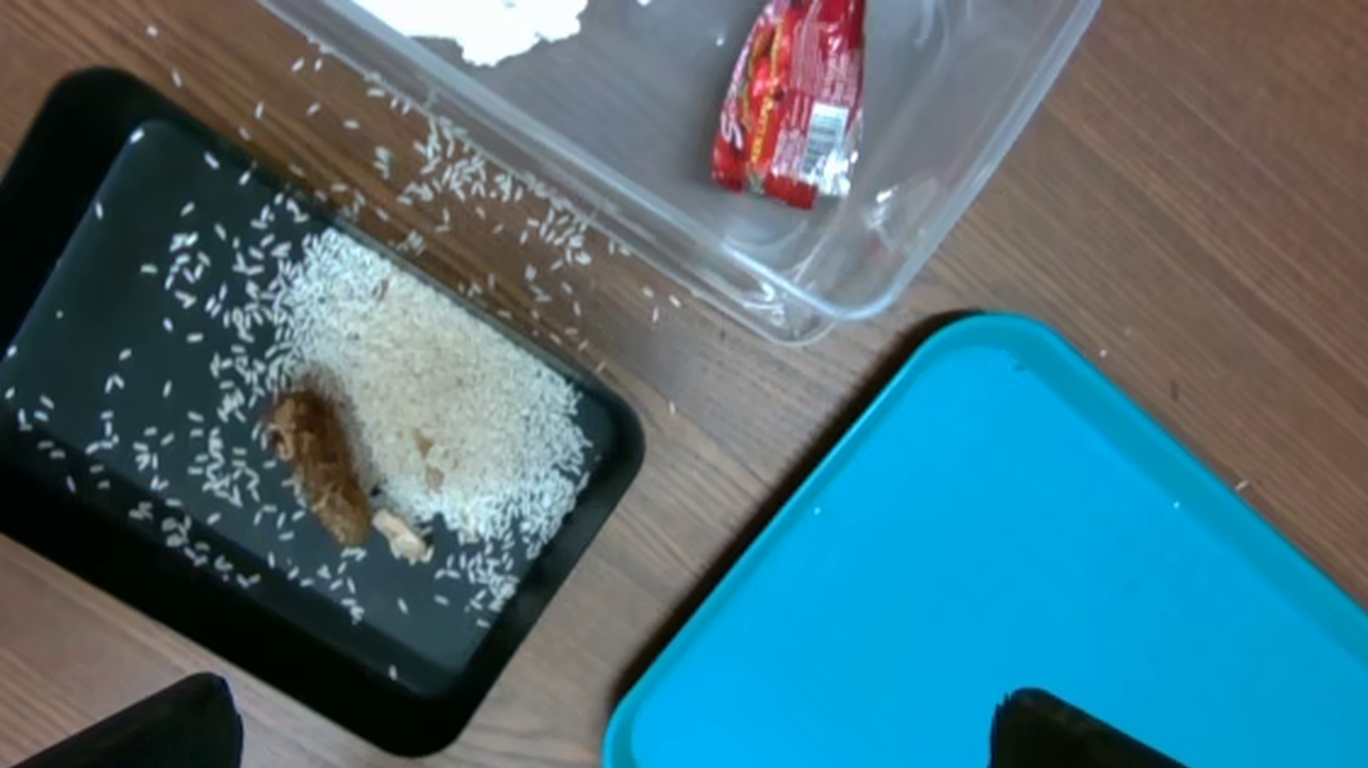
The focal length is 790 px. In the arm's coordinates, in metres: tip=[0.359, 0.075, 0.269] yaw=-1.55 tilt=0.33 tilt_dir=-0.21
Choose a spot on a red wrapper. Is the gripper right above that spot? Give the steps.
Red wrapper: pixel (793, 98)
Going straight down, the gripper lands at: (574, 435)
Offset right in the picture: about 0.088 m
Offset up in the picture: about 0.143 m
Picture right, in the arm's axes = (cos(yaw), sin(yaw)) = (cos(-1.55), sin(-1.55)) = (0.021, -1.000)
Picture up, in the arm's axes = (-sin(yaw), cos(yaw)) = (1.000, 0.021)
Move = offset right * picture right + offset up * picture up = 0.088 * (0.021, -1.000) + 0.143 * (1.000, 0.021) = (0.145, -0.085) m
New position = tip + move = (0.359, 0.075) + (0.145, -0.085) = (0.504, -0.010) m
Distance to move = sqrt(0.145^2 + (-0.085)^2) = 0.168 m
Lined up (within 0.02 m)? 0.168 >= 0.02, so no
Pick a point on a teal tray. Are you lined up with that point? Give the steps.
Teal tray: pixel (1009, 548)
Going straight down, the gripper lands at: (574, 435)
Offset right in the picture: about 0.213 m
Offset up in the picture: about -0.055 m
Picture right, in the arm's axes = (cos(yaw), sin(yaw)) = (cos(-1.55), sin(-1.55)) = (0.021, -1.000)
Picture up, in the arm's axes = (-sin(yaw), cos(yaw)) = (1.000, 0.021)
Move = offset right * picture right + offset up * picture up = 0.213 * (0.021, -1.000) + (-0.055) * (1.000, 0.021) = (-0.051, -0.214) m
New position = tip + move = (0.359, 0.075) + (-0.051, -0.214) = (0.308, -0.139) m
Distance to move = sqrt((-0.051)^2 + (-0.214)^2) = 0.220 m
Lined up (within 0.02 m)? 0.220 >= 0.02, so no
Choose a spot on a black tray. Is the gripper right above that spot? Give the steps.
Black tray: pixel (47, 302)
Going straight down, the gripper lands at: (574, 435)
Offset right in the picture: about -0.230 m
Offset up in the picture: about 0.058 m
Picture right, in the arm's axes = (cos(yaw), sin(yaw)) = (cos(-1.55), sin(-1.55)) = (0.021, -1.000)
Picture up, in the arm's axes = (-sin(yaw), cos(yaw)) = (1.000, 0.021)
Move = offset right * picture right + offset up * picture up = -0.230 * (0.021, -1.000) + 0.058 * (1.000, 0.021) = (0.053, 0.231) m
New position = tip + move = (0.359, 0.075) + (0.053, 0.231) = (0.412, 0.306) m
Distance to move = sqrt(0.053^2 + 0.231^2) = 0.237 m
Lined up (within 0.02 m)? 0.237 >= 0.02, so no
